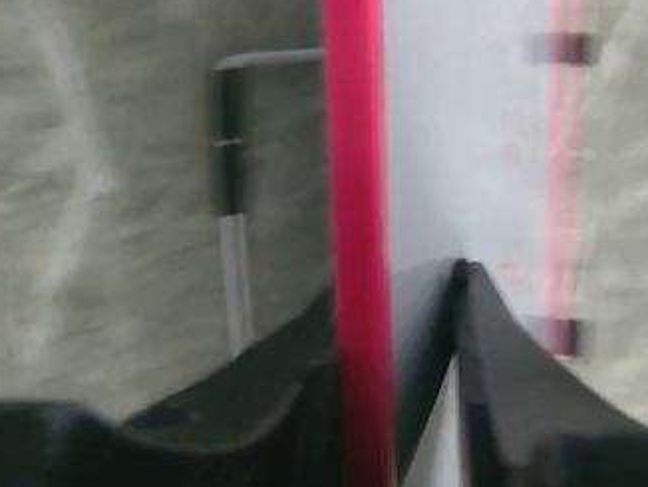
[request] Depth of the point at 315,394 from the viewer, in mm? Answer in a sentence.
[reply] The distance between the lens and the point at 315,394 is 88 millimetres.
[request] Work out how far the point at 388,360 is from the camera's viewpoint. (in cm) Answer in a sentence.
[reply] The estimated depth of the point at 388,360 from the camera is 10.3 centimetres.
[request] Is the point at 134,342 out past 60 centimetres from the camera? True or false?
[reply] false
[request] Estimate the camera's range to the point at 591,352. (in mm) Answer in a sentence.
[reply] Relative to the camera, the point at 591,352 sits at a depth of 435 millimetres.
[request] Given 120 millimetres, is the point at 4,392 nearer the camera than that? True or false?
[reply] false
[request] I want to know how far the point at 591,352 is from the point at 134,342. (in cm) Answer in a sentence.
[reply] distance from the point at 591,352 to the point at 134,342 is roughly 25.9 centimetres
